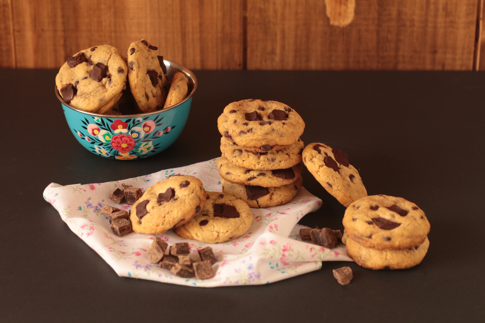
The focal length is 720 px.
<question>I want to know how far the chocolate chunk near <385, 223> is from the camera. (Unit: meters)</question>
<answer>0.574 m</answer>
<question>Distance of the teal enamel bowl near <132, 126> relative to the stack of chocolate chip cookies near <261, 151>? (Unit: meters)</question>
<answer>0.142 m</answer>
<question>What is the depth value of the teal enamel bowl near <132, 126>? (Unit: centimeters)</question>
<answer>70.4 cm</answer>
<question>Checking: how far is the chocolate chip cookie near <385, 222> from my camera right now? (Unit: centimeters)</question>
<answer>57.4 cm</answer>
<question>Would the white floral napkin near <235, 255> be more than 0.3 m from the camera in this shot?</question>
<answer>Yes</answer>
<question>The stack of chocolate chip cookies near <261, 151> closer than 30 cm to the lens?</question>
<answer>No</answer>
